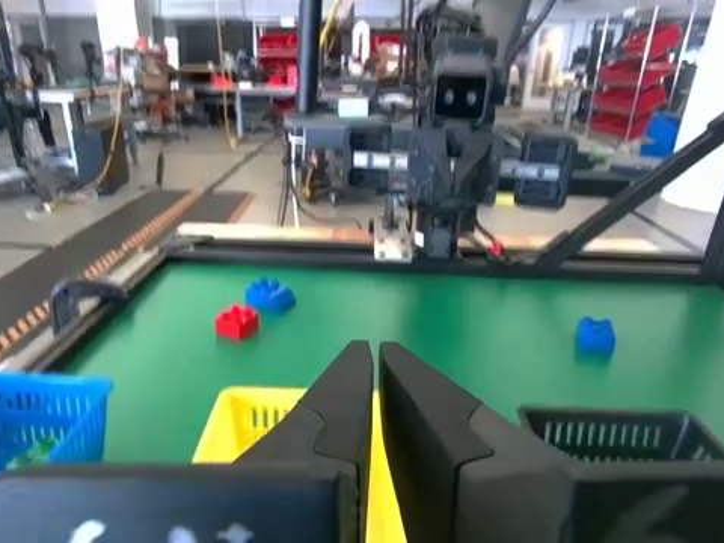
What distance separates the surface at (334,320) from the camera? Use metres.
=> Its depth is about 0.531 metres.
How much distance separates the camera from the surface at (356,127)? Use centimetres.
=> It's 41.8 centimetres away.
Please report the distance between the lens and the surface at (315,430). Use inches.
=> The camera is 2.5 inches from the surface at (315,430).
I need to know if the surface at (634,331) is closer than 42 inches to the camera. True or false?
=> True.
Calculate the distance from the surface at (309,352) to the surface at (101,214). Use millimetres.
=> approx 3430 millimetres
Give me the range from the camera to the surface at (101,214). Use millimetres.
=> Estimated at 3351 millimetres.
